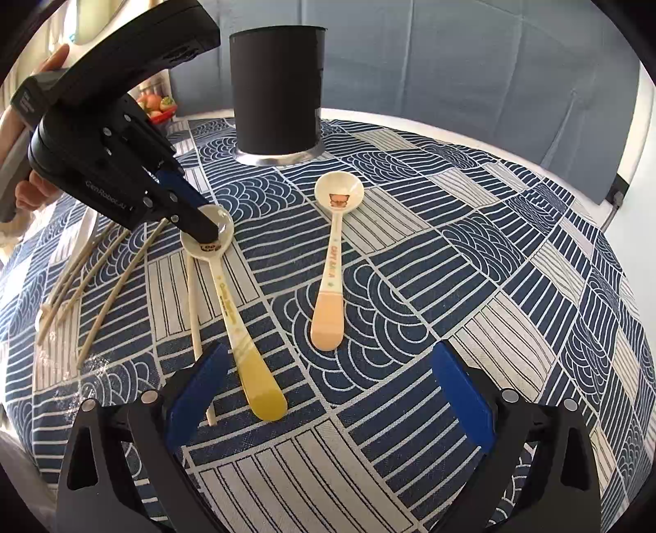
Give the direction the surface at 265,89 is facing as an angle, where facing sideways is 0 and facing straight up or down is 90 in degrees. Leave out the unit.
1
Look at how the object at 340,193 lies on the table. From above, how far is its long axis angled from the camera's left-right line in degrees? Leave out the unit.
89
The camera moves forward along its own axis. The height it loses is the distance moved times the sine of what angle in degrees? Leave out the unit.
48
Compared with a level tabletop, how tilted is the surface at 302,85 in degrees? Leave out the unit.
89
